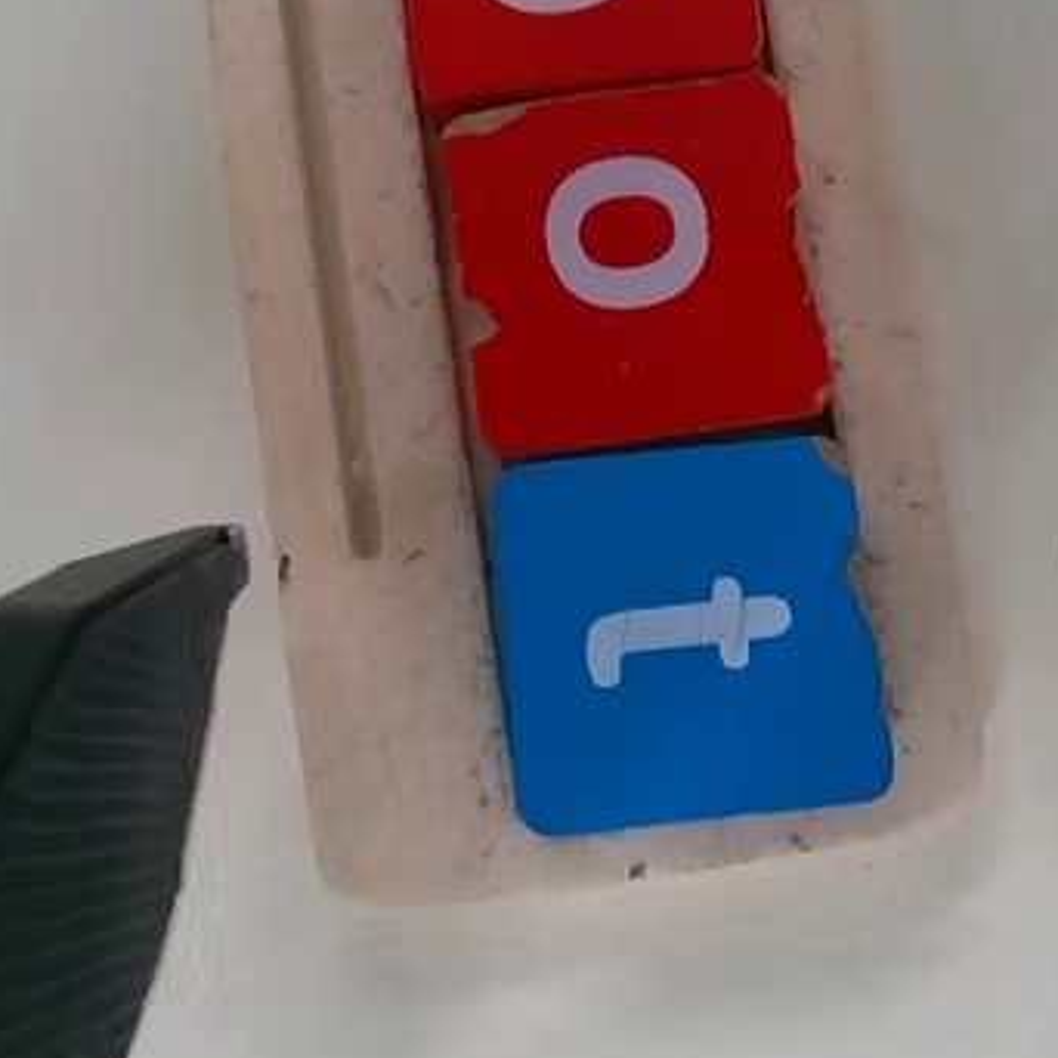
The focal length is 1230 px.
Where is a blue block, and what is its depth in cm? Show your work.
Position in the image: (691, 654)
Endpoints: (667, 449), (709, 818)
Size in the image = sqrt((709 - 667)^2 + (818 - 449)^2) = 371 px
Physical size ≈ 3.2 cm
Distance = focal length * physical size / size in the image = 1230 * 3.2 / 371 = 10.6 cm
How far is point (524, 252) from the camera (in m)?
0.109
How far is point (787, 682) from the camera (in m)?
0.103
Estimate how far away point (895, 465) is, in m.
0.112
